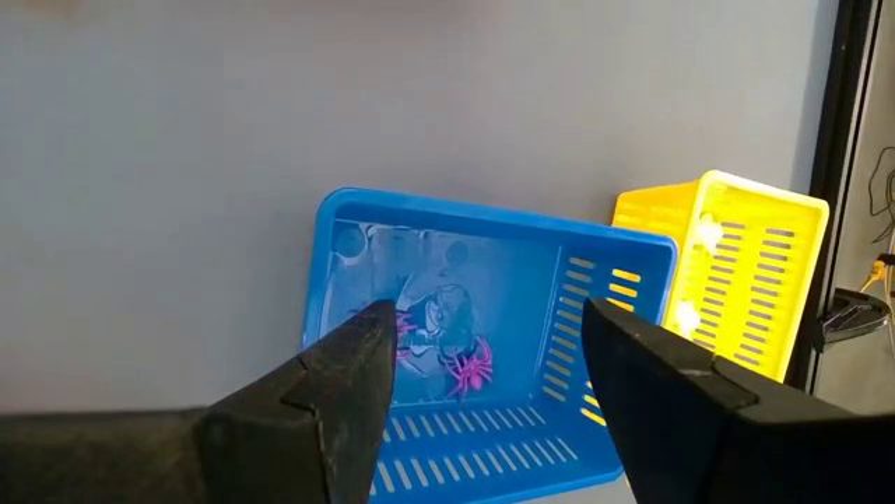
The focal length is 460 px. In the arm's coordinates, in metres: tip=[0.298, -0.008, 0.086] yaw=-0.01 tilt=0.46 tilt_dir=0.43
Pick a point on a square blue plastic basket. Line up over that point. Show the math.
Square blue plastic basket: pixel (476, 343)
Where the gripper would land: (379, 259)
Error right in the picture ≈ 0.048 m
Error up in the picture ≈ -0.047 m
Picture right, in the arm's axes = (cos(yaw), sin(yaw)) = (cos(-0.01), sin(-0.01)) = (1.000, -0.010)
Picture up, in the arm's axes = (-sin(yaw), cos(yaw)) = (0.010, 1.000)
Move = error right * picture right + error up * picture up = 0.048 * (1.000, -0.010) + (-0.047) * (0.010, 1.000) = (0.048, -0.047) m
Target = tip + move = (0.298, -0.008) + (0.048, -0.047) = (0.346, -0.055) m
Distance to move = sqrt(0.048^2 + (-0.047)^2) = 0.067 m
Lined up before moving (within 0.02 m)? 0.067 >= 0.02, so no
